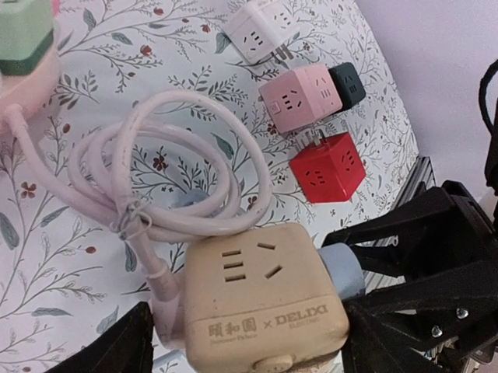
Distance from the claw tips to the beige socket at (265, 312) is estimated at 2 cm.
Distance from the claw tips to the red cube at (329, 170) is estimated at 21 cm.
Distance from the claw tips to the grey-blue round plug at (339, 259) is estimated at 5 cm.
